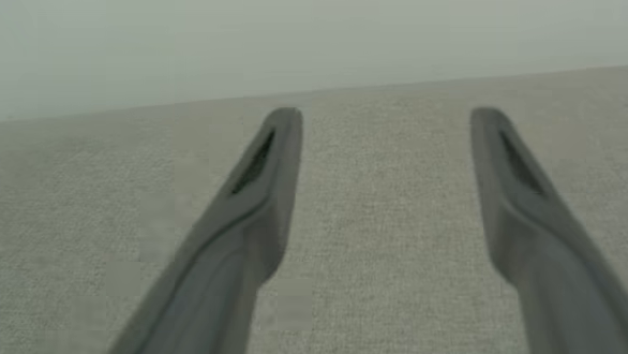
[request] nearer the camera? point (86, 277) or point (462, 9)
[reply] point (86, 277)
[request] Which sits closer to the camera, point (413, 341) or point (562, 63), in this frame?
[reply] point (413, 341)
[request] Give the depth of point (370, 65) relative to the camera. Answer in centimeters.
[reply] 68.1
[request] Point (613, 312) closer than point (419, 139)? Reply YES or NO.
[reply] YES
[request] What's the as-the-crow-flies distance from point (562, 63) to point (86, 277) in centimeters?
[reply] 56.2
[request] So how far is point (462, 9) from point (613, 312) in centimeters?
[reply] 60.2
[request] Judging from the image, how far is point (413, 341) from point (419, 139) in centimeters?
[reply] 17.5
